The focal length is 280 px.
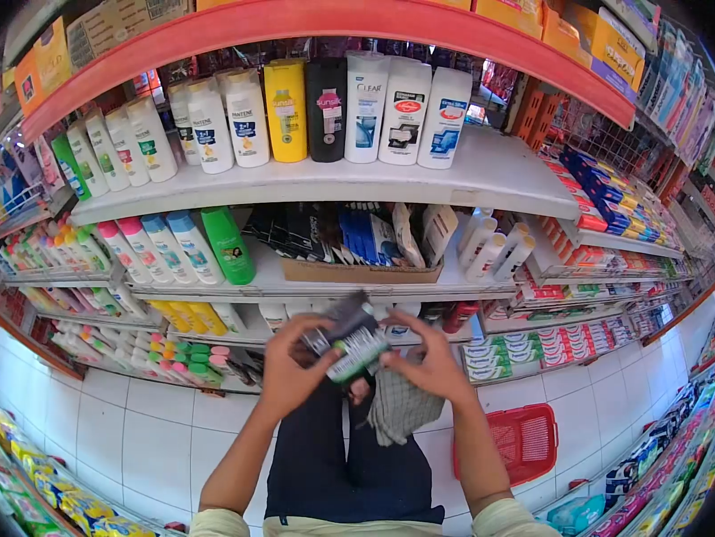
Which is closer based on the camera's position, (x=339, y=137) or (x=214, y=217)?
(x=339, y=137)

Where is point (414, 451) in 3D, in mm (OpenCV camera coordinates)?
(124, 380, 472)

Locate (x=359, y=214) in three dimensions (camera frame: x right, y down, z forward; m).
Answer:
(0.004, -0.103, 0.517)

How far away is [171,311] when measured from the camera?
57.4 cm

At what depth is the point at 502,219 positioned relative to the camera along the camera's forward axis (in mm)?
673

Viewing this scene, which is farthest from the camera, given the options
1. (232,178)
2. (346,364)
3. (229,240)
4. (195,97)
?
(229,240)

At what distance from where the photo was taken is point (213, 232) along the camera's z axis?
395 millimetres

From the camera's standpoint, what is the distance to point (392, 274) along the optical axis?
0.47m

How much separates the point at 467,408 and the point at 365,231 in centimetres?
33.7

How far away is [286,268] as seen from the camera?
492mm

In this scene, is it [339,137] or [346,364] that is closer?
[339,137]

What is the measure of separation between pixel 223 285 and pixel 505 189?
0.50 meters

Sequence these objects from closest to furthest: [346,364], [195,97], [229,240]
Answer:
[195,97], [346,364], [229,240]

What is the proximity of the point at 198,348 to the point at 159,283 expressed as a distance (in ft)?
1.21

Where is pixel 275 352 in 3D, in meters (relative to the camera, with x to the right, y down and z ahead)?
(-0.096, 0.099, 0.303)

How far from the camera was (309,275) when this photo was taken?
0.49 metres

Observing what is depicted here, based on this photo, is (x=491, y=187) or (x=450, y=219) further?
(x=450, y=219)

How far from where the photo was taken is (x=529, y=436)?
2.650 ft

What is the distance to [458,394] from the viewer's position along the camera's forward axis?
31.3 cm

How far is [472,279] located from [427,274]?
119 millimetres

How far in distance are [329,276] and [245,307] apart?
387 mm

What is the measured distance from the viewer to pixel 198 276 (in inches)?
18.23

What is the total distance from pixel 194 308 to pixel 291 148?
466 millimetres
